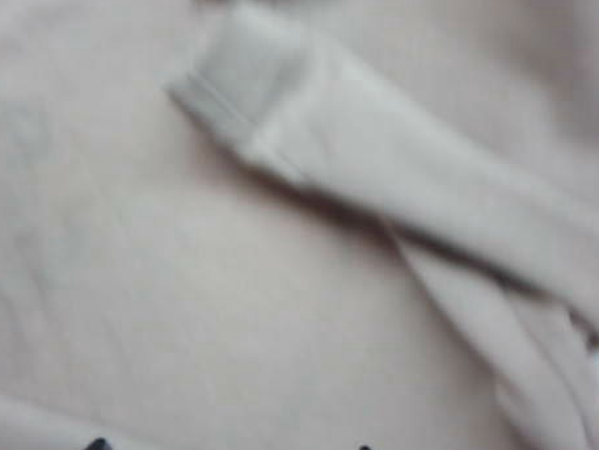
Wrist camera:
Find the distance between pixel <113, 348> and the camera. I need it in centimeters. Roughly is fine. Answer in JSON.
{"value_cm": 24}

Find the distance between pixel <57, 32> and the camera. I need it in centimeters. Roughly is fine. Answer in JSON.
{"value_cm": 28}

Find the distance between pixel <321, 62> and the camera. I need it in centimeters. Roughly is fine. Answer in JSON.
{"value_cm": 20}

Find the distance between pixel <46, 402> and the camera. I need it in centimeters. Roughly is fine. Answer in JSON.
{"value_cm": 25}

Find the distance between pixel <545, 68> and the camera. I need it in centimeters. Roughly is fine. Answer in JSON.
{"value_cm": 17}

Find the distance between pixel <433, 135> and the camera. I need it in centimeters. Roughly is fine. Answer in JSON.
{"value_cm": 18}

